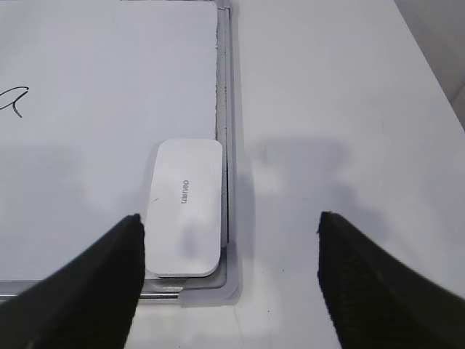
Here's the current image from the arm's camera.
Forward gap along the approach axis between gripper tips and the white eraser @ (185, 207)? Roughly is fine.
around 15 cm
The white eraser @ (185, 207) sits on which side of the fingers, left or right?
left
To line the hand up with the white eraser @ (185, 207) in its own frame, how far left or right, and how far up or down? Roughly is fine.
3 cm to the left, 8 cm down
